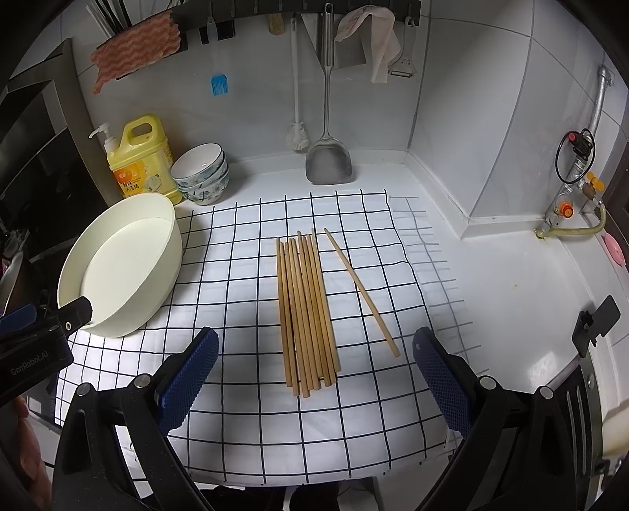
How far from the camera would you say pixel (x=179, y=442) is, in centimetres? About 20.5 cm.
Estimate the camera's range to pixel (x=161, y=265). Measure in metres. The depth is 0.285 m.
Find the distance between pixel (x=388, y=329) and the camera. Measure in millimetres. It's 307 mm away.
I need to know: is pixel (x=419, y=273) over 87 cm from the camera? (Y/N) N
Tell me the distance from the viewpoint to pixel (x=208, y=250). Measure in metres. About 0.388 m from the camera.
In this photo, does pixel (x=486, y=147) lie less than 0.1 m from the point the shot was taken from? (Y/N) N
